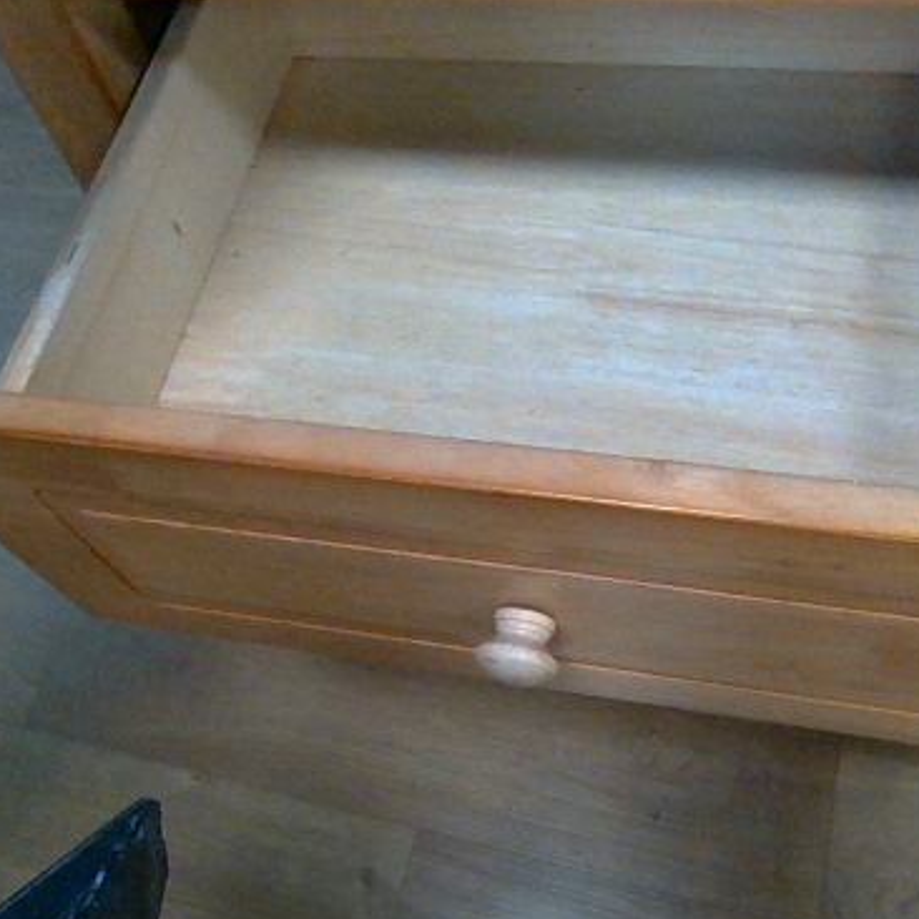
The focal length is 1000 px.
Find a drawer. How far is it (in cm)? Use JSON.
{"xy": [759, 345], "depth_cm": 36.9}
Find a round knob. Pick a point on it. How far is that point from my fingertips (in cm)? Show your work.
Where the fingertips would meet: at (551, 827), depth ≈ 10.0 cm
Round knob: at (513, 659), depth ≈ 28.5 cm
Forward = object depth - fingertip depth = 28.5 - 10.0 = 18.5 cm
Right of the fingertips ≈ 0.4 cm
Down from the fingertips ≈ -0.6 cm
Total distance = √(forward² + right² + down²) = √(18.5² + 0.4² + (-0.6)²) = 18.5 cm
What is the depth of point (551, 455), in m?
0.239
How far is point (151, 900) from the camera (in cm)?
9.7
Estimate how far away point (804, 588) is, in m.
0.249
